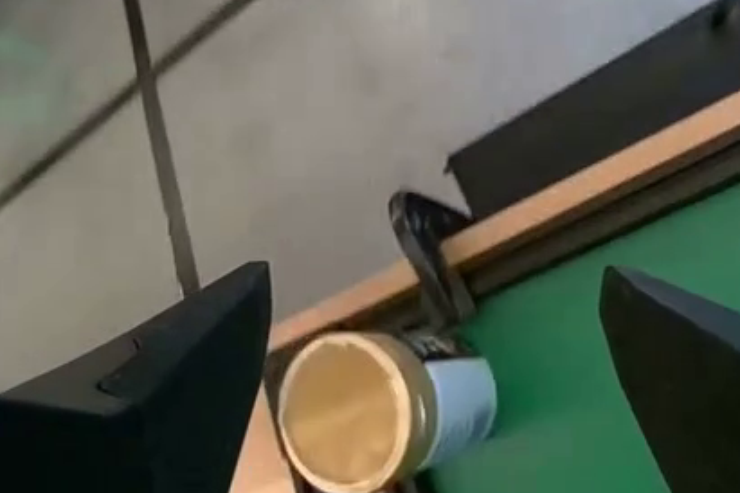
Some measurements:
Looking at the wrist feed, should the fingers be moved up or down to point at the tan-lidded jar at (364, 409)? down
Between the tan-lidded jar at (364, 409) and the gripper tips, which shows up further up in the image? the gripper tips
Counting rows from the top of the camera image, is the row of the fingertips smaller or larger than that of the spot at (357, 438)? smaller
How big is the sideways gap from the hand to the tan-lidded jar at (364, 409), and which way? 1.2 cm left
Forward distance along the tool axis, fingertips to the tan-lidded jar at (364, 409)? 7.9 cm
